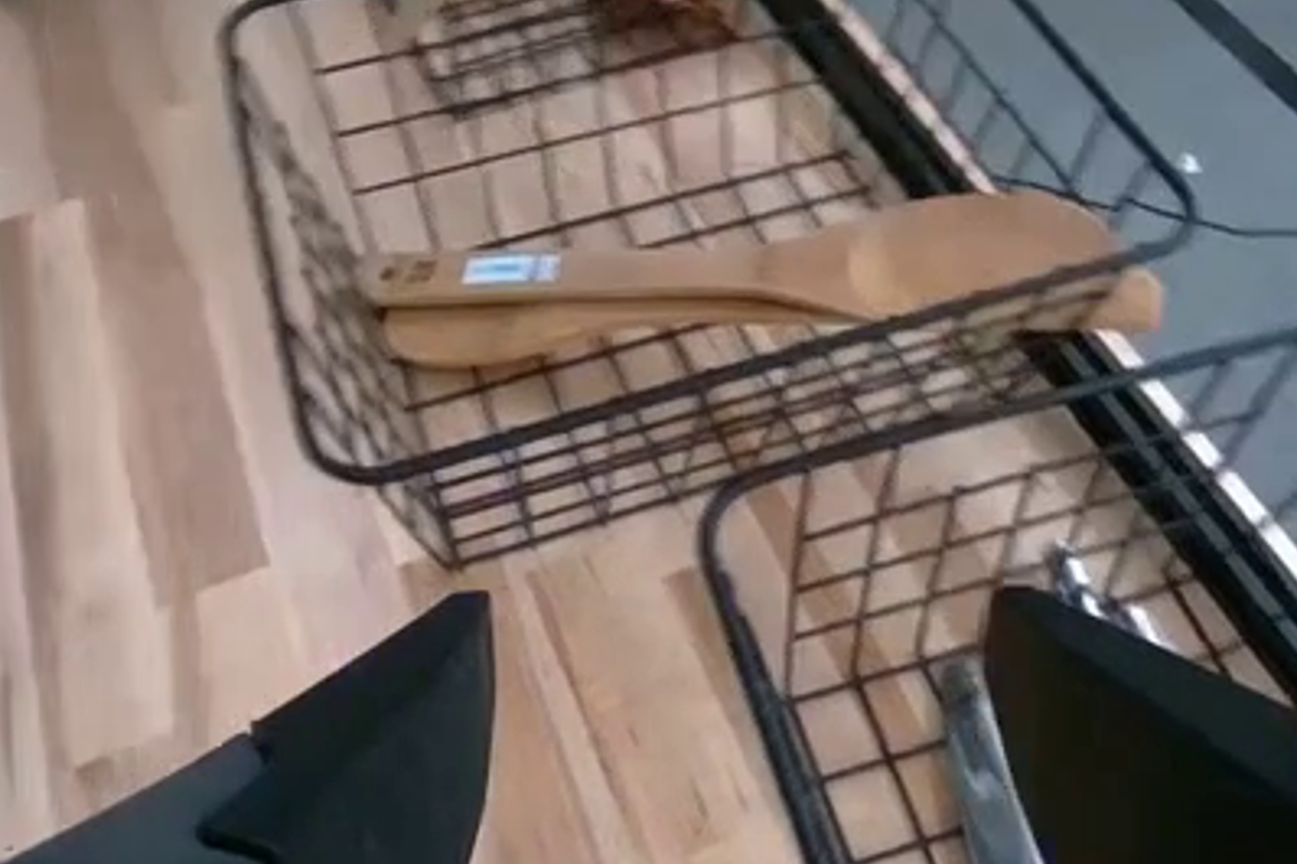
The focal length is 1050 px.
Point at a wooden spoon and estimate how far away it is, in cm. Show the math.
Location: (734, 285)
Endpoints: (450, 306), (1111, 236)
Apparent span = sqrt((1111 - 450)**2 + (306 - 236)**2) = 665 px
Real span ~ 25.7 cm
Depth = focal length * real span / apparent span = 1050 * 25.7 / 665 = 40.6 cm
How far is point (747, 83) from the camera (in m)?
0.543
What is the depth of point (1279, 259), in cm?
163.5
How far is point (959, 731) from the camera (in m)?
0.359
